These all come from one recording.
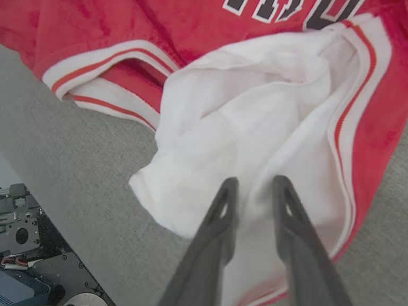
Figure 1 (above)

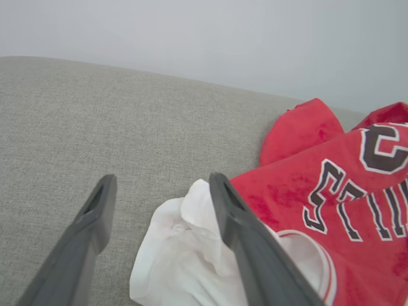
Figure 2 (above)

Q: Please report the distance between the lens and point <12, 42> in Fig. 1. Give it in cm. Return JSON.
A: {"result_cm": 18.6}
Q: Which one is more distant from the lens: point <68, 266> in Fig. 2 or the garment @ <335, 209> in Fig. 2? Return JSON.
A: {"result": "garment @ <335, 209> in Fig. 2"}
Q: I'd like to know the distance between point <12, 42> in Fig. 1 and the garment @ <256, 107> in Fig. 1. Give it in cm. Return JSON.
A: {"result_cm": 16.8}
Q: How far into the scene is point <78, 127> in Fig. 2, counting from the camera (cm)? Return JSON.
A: {"result_cm": 24.5}
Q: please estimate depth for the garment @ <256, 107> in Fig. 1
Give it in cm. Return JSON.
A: {"result_cm": 11.6}
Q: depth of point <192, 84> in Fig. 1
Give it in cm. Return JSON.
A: {"result_cm": 13.3}
